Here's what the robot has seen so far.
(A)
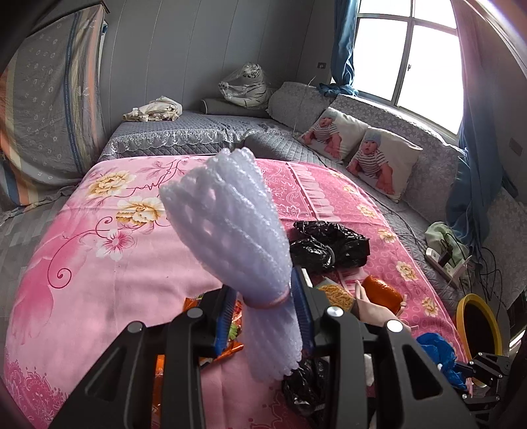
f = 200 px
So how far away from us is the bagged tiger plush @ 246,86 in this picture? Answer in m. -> 1.724 metres.
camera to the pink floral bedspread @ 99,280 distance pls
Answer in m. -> 0.183 metres.
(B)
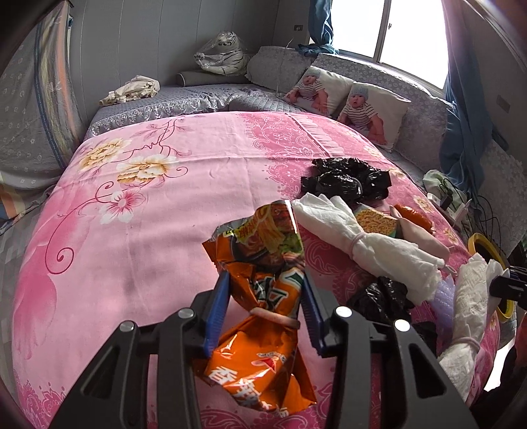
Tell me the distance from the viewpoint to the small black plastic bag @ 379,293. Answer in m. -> 0.125 metres.
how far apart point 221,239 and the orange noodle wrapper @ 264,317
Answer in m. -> 0.060 metres.
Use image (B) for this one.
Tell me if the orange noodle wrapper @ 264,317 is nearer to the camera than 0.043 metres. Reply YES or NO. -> NO.
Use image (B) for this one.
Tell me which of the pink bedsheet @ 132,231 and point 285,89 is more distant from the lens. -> Point 285,89.
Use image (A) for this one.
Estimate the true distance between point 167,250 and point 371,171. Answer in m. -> 1.102 metres.
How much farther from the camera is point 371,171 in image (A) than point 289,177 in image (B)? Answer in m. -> 0.725 metres.
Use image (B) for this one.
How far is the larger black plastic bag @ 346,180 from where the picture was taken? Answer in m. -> 0.230 metres.
